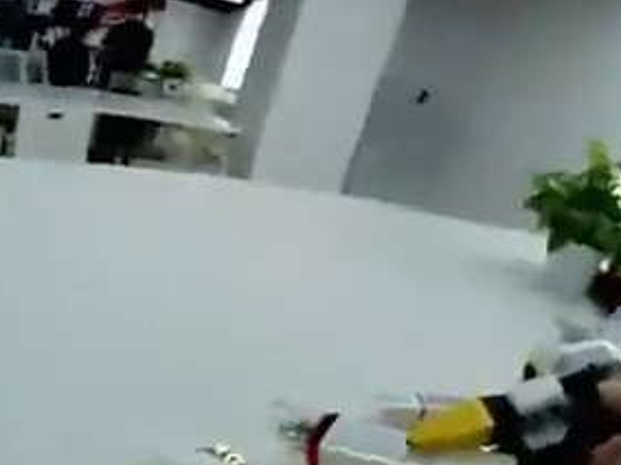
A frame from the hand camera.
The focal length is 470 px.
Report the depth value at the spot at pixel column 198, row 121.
Maybe 244.2 cm.
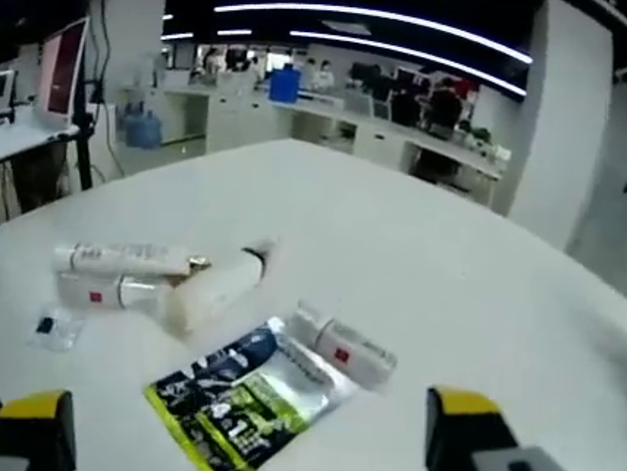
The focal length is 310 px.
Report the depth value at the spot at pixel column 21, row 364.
Maybe 17.3 cm.
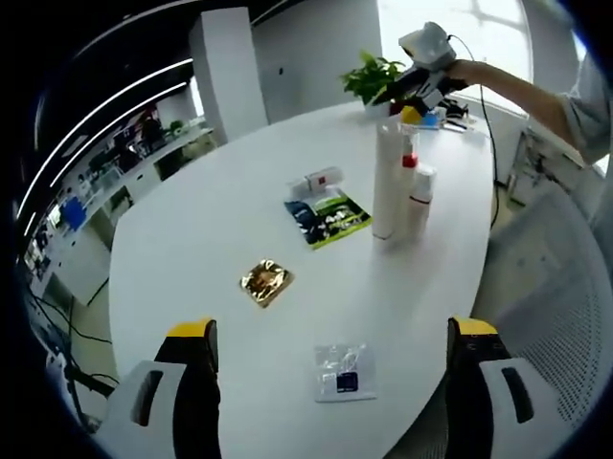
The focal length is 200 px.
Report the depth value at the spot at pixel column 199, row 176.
Maybe 63.5 cm.
